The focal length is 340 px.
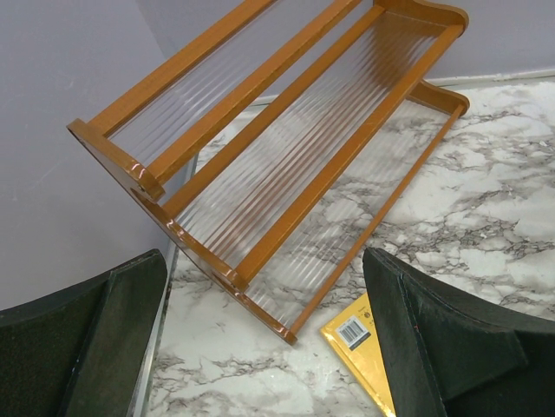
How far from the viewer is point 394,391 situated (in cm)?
11.5

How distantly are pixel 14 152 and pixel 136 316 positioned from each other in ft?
1.013

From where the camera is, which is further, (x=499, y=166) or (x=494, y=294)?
(x=499, y=166)

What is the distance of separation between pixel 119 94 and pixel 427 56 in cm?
43.9

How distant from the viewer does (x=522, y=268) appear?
446 millimetres

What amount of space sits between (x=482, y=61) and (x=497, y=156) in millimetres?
211

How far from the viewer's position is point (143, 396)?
1.457 ft

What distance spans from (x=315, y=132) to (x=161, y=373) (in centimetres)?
46.3

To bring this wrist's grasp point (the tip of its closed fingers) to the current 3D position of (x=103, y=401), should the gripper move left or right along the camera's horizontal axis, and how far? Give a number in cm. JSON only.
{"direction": "left", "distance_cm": 4.3}

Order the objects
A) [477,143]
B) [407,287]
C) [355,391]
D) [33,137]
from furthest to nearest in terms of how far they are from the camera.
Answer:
[477,143], [355,391], [33,137], [407,287]

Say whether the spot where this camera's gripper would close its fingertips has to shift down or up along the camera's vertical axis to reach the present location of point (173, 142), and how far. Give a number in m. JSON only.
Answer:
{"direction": "up", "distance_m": 0.077}

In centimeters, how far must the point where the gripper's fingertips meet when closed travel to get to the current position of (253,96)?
17.2

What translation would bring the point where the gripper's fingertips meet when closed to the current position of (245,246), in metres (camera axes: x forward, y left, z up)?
(0.382, 0.047, -0.033)

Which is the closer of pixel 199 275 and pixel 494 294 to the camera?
pixel 494 294

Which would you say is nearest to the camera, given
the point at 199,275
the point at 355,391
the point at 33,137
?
the point at 33,137

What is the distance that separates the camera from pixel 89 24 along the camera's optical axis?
0.442m

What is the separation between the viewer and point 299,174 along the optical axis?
588 mm

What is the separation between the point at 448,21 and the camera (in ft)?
1.598

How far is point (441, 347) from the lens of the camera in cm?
8.0

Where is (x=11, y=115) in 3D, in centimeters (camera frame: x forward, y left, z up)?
(32.6, 26.1, 9.5)

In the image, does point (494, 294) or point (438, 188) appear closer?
point (494, 294)

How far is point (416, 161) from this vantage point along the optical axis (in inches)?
21.09

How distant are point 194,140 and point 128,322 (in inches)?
7.05

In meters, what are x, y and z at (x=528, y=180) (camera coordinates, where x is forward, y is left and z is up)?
(0.511, -0.377, 0.050)

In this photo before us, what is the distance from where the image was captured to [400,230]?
1.652 feet

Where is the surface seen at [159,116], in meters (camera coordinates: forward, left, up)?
(0.293, 0.105, 0.083)

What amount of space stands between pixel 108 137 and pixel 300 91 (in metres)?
0.272
